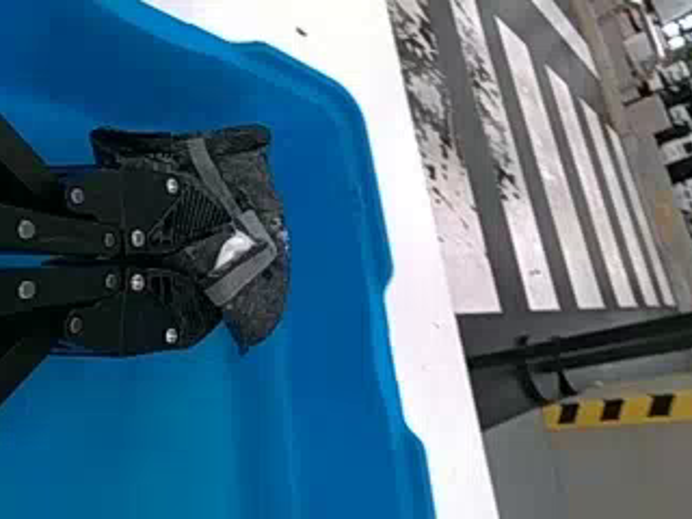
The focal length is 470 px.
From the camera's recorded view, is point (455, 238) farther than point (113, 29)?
Yes

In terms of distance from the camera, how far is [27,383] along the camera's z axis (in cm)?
19.1

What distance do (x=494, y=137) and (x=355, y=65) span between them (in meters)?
2.454

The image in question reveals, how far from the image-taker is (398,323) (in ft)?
1.211

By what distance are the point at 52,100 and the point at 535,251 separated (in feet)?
8.761

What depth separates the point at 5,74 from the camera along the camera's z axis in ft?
0.687

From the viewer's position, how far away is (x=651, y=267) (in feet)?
15.176

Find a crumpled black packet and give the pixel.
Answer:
(267, 200)

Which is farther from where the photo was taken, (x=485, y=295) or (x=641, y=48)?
(x=641, y=48)

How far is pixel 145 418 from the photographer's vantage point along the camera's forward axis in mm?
218

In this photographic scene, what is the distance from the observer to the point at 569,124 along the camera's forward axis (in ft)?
12.949

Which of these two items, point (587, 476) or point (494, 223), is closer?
point (587, 476)

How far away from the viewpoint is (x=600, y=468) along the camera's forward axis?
190.6 centimetres

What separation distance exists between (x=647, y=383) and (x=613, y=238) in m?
2.143

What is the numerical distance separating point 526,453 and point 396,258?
185.7 centimetres

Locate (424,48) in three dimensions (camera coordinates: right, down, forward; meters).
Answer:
(0.409, -1.088, 2.385)

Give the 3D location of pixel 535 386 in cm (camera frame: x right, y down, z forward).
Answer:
(85.7, 57.3, 207.0)

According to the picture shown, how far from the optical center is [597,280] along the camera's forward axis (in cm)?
325.1
